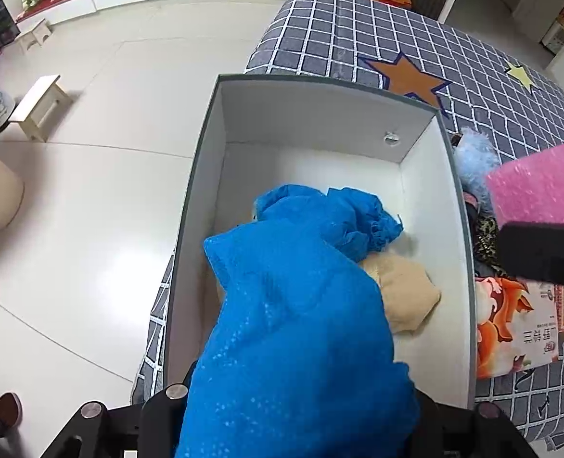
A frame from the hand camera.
From the lens, the printed packet at x=518, y=326 is about 196mm away.
As for the crumpled blue cloth at x=296, y=365 and the open white box at x=460, y=240, the farther away is the open white box.
Between the surface at x=319, y=148 and the surface at x=518, y=171, the nearer to the camera turns out to be the surface at x=518, y=171.
The difference in camera distance, the surface at x=267, y=76 minus the surface at x=461, y=411, is 172mm.
Along the camera's viewing axis, the surface at x=488, y=240 is 276mm out.
The distance from the printed packet at x=518, y=326 to the crumpled blue cloth at x=296, y=365 is 262mm.
Between the surface at x=147, y=168 and the surface at x=370, y=366, the one closer to the camera is the surface at x=370, y=366.
